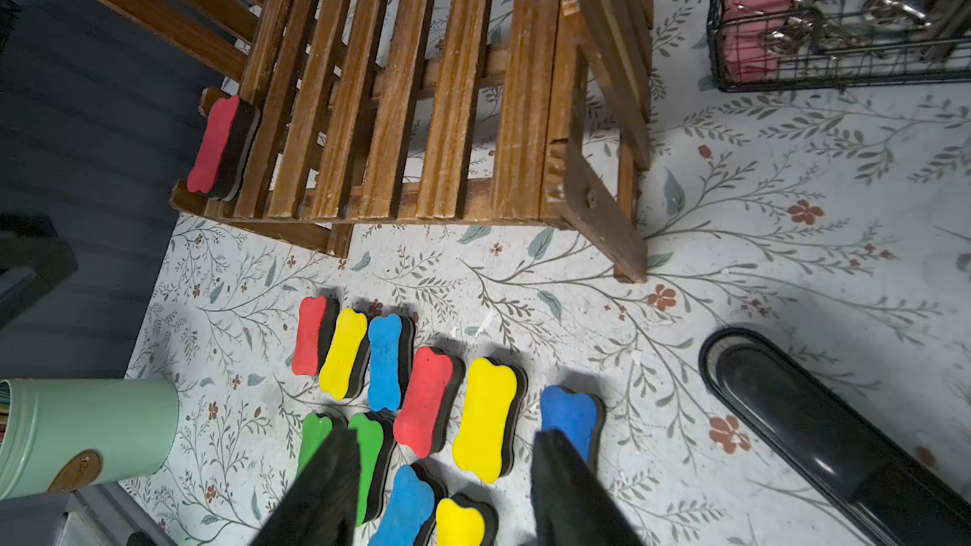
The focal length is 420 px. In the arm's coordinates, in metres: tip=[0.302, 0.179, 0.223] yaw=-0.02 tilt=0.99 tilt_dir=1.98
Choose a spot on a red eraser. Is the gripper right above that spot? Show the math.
Red eraser: pixel (419, 429)
Going straight down, the gripper lands at: (633, 422)
Error right in the image: about -0.149 m
Error up in the image: about -0.008 m
Image right, in the arm's axes = (cos(yaw), sin(yaw)) = (cos(-0.02), sin(-0.02)) = (1.000, -0.020)
Image up, in the arm's axes = (-sin(yaw), cos(yaw)) = (0.020, 1.000)
Move = error right * image right + error up * image up = -0.149 * (1.000, -0.020) + (-0.008) * (0.020, 1.000) = (-0.149, -0.005) m
New position = tip + move = (0.302, 0.179) + (-0.149, -0.005) = (0.153, 0.174) m
Distance to move = sqrt((-0.149)^2 + (-0.005)^2) = 0.149 m
Lined up (within 0.02 m)? 0.149 >= 0.02, so no
